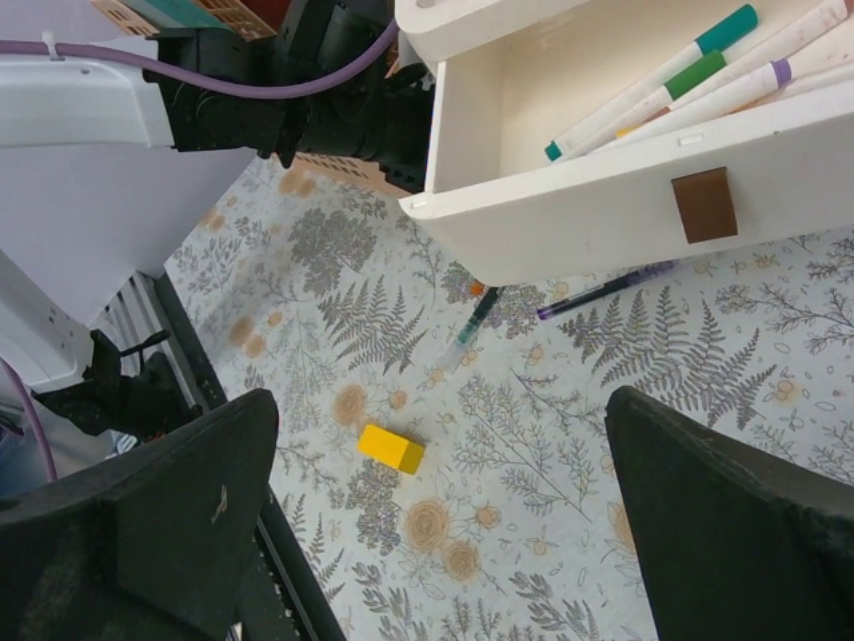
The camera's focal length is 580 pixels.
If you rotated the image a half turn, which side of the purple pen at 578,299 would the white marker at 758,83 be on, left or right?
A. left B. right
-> A. left
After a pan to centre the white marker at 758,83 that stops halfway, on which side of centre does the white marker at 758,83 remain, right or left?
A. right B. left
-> A. right
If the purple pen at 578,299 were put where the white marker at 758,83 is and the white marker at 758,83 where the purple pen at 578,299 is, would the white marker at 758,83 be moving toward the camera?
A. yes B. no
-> B. no
